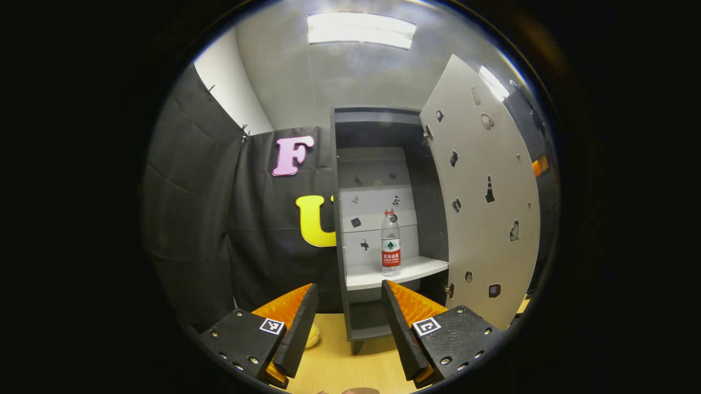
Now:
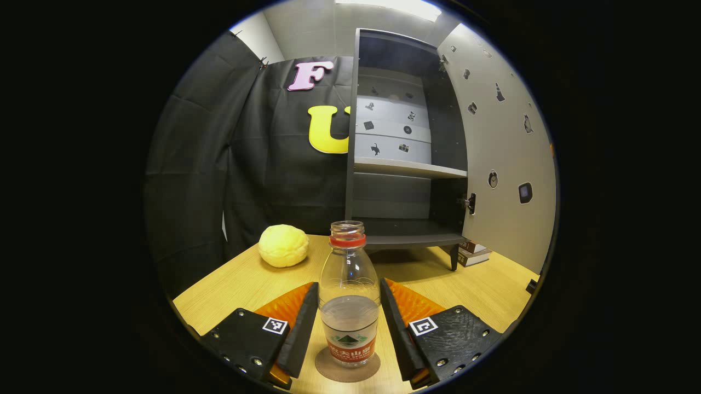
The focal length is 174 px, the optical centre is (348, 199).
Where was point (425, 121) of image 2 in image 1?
[410, 202]
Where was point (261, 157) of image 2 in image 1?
[260, 248]
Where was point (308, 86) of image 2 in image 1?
[292, 171]
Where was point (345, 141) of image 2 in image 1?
[333, 234]
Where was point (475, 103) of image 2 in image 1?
[460, 200]
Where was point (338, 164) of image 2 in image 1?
[333, 255]
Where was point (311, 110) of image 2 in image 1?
[299, 202]
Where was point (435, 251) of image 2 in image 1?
hidden
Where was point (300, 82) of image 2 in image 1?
[284, 166]
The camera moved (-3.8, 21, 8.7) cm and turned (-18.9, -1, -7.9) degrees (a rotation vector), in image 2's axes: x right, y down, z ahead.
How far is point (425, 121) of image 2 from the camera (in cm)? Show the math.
Same point in image 1: (410, 202)
Lens distortion: too large to triangulate
Depth by eye ≈ 64.9 cm
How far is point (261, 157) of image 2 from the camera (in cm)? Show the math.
Same point in image 1: (260, 248)
Lens distortion: too large to triangulate
Depth by eye ≈ 83.2 cm
